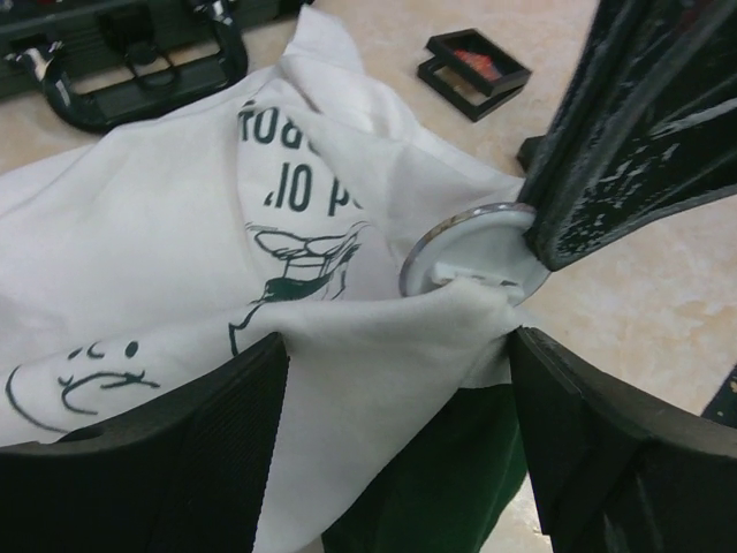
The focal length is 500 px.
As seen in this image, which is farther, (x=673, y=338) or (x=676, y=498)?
(x=673, y=338)

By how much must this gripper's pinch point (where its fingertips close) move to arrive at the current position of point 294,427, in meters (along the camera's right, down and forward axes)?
(-0.034, 0.029, 0.013)

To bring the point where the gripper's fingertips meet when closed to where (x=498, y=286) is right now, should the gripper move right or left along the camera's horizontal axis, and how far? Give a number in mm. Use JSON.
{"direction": "right", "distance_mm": 23}

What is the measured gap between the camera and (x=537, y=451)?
12.0cm

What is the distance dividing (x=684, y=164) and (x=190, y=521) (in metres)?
0.123

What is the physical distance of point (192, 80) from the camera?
1.194 feet

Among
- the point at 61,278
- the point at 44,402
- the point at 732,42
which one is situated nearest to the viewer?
the point at 732,42

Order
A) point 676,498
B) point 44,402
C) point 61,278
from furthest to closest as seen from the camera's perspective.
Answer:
point 61,278
point 44,402
point 676,498

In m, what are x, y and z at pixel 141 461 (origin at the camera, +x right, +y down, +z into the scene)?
(-0.030, 0.024, 0.067)

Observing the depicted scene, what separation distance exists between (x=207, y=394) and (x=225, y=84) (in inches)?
13.06

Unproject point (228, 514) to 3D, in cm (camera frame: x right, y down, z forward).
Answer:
(-2.7, 4.7, 10.0)

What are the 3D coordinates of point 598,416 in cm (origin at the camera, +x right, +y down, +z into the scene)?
(4.0, 2.5, 8.4)

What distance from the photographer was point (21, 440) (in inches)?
7.35

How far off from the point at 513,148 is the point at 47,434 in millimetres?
351

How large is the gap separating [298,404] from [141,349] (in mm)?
55

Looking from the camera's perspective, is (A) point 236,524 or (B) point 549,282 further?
(B) point 549,282

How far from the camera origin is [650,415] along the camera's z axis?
8.5cm

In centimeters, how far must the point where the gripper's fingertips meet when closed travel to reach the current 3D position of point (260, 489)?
5.6

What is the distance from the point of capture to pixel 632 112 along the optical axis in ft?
0.310

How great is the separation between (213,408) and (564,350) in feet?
0.281

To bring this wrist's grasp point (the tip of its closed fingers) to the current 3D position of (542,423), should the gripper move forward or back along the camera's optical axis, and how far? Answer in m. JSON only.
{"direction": "back", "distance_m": 0.033}

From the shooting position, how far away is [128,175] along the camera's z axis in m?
0.334

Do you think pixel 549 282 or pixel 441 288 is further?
pixel 549 282

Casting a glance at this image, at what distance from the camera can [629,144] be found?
0.327 feet

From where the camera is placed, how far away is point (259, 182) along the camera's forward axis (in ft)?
1.069

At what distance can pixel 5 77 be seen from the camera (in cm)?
34.1

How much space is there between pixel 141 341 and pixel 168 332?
0.010 m
